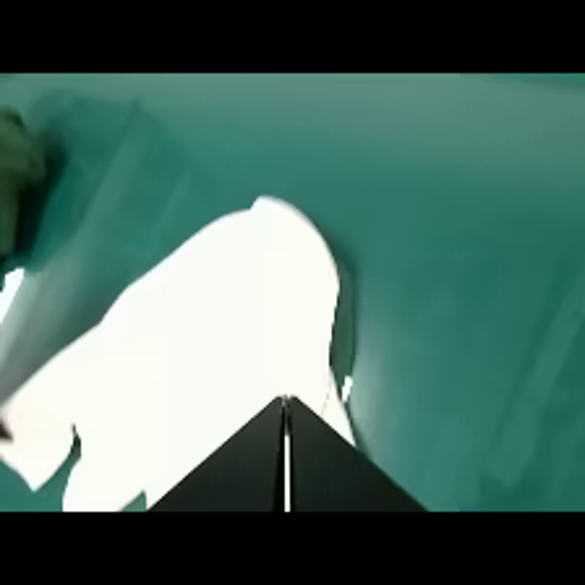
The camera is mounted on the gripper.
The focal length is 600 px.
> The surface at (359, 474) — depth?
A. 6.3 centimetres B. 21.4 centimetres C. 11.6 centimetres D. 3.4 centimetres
C.
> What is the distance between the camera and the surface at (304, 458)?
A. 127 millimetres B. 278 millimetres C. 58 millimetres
A.
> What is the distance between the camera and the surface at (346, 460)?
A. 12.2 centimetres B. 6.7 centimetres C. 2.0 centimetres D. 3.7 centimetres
A.
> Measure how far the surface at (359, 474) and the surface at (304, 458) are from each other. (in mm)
14 millimetres
